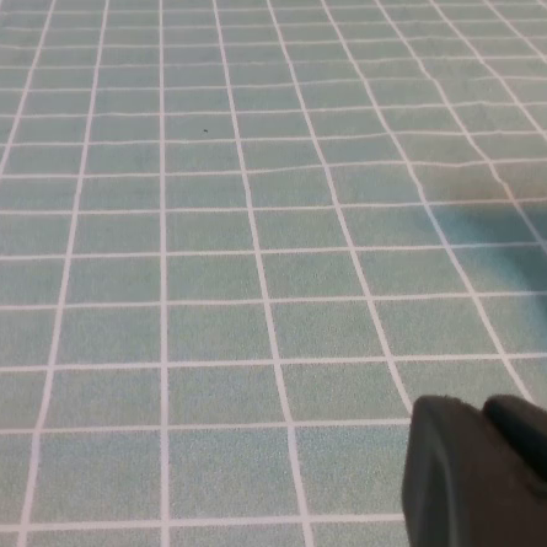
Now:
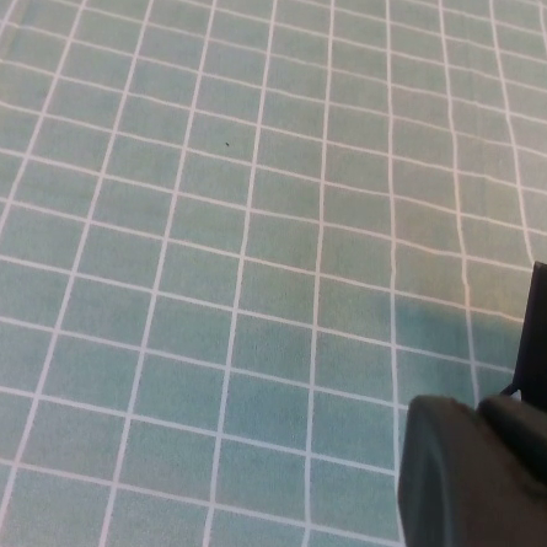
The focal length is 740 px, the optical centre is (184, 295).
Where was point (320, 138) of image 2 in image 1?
[299, 109]
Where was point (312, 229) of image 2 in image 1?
[318, 172]
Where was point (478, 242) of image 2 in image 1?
[498, 149]
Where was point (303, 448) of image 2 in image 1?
[380, 354]
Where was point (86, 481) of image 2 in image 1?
[129, 435]
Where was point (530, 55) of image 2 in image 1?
[482, 19]
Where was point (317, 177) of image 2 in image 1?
[308, 136]
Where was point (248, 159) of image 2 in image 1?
[231, 136]
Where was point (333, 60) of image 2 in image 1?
[291, 56]
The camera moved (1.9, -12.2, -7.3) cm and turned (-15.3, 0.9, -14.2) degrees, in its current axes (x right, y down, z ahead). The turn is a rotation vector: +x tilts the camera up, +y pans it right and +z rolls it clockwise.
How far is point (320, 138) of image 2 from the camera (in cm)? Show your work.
Match in image 1: (299, 109)
Lens distortion: small
Without the rotation = (299, 109) rotated by (15.3, -0.9, 14.2) degrees = (371, -81)
Parallax in y = -81 − 138 = -219 px
Pixels from centre = -81 − 295 = -376 px
Depth = (focal length × move down − pixels from centre × move ahead) ÷ parallax = (740 × (-12.2) − (-376) × (-7.3)) ÷ (-219) = (-9028 − 2744.8) ÷ (-219) = -11772.8 ÷ (-219) = 53.8 cm
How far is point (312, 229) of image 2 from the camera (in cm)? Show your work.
Match in image 1: (318, 172)
Lens distortion: small
Without the rotation = (318, 172) rotated by (15.3, -0.9, 14.2) degrees = (370, -3)
Parallax in y = -3 − 229 = -232 px
Pixels from centre = -3 − 295 = -298 px
Depth = (focal length × move down − pixels from centre × move ahead) ÷ parallax = (740 × (-12.2) − (-298) × (-7.3)) ÷ (-232) = (-9028 − 2175.4) ÷ (-232) = -11203.4 ÷ (-232) = 48.3 cm
